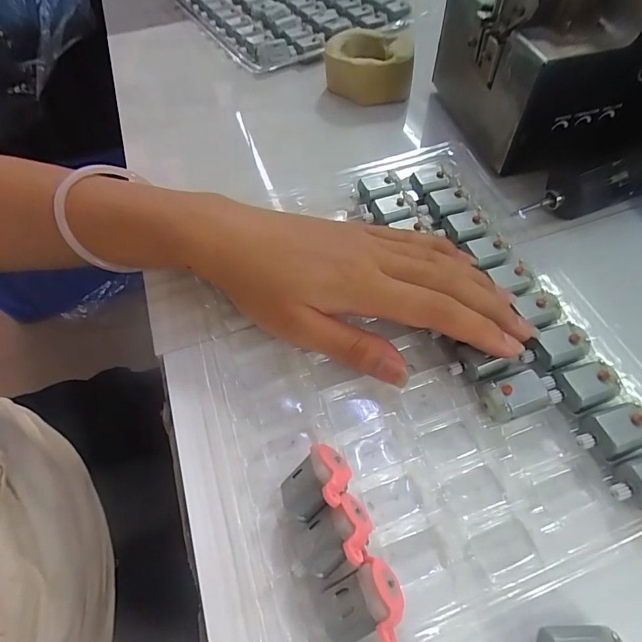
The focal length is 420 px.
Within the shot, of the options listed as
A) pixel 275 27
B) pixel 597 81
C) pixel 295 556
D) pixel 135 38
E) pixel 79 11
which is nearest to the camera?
pixel 295 556

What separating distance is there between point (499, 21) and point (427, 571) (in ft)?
1.001

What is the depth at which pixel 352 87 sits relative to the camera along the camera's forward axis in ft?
1.140

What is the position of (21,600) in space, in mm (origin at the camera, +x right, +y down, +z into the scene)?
(-173, 162, 243)

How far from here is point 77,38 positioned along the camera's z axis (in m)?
0.629

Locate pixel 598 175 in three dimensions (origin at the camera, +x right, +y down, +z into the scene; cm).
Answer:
(16.9, -8.8, 25.5)

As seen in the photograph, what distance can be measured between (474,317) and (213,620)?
16.9 centimetres

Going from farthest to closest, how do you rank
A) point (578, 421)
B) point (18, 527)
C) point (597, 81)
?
point (18, 527)
point (597, 81)
point (578, 421)

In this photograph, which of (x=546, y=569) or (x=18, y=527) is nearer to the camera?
(x=546, y=569)

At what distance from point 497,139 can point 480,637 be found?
0.278m

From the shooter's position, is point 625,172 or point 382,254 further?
point 625,172

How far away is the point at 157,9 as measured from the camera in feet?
1.579

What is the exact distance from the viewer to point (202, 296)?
0.248 m

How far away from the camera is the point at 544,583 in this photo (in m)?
0.167

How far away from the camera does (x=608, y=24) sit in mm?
242

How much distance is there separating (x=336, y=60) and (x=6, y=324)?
1.215m

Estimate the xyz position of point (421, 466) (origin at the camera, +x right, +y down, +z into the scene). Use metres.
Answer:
(0.046, 0.067, 0.193)

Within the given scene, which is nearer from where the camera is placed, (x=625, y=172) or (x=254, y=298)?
(x=254, y=298)

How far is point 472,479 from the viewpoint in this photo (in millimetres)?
189

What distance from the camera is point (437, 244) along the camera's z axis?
0.227 metres

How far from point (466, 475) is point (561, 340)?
3.25 inches

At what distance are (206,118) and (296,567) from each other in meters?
0.361

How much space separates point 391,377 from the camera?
0.649 feet
